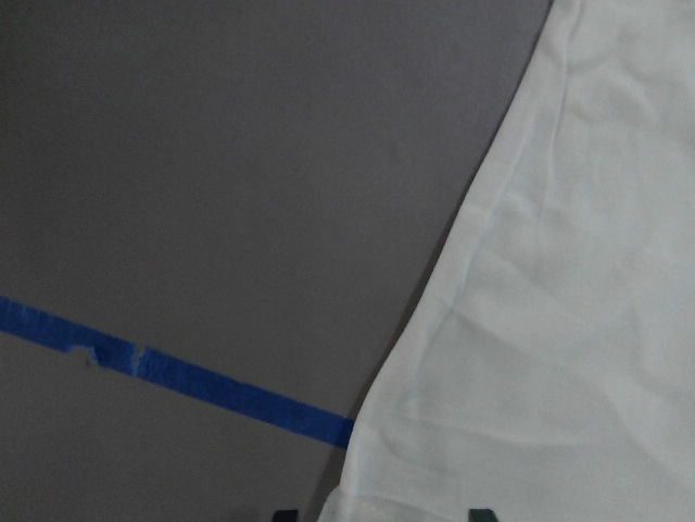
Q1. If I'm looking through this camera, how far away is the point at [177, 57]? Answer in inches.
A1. 6.1 inches

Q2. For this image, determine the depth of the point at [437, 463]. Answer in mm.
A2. 170 millimetres

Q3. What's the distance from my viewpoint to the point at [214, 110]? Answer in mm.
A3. 157 millimetres

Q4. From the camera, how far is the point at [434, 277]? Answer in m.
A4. 0.167 metres

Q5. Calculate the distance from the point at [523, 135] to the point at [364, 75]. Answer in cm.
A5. 5.7 centimetres

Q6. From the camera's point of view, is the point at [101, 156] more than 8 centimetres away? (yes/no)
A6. yes

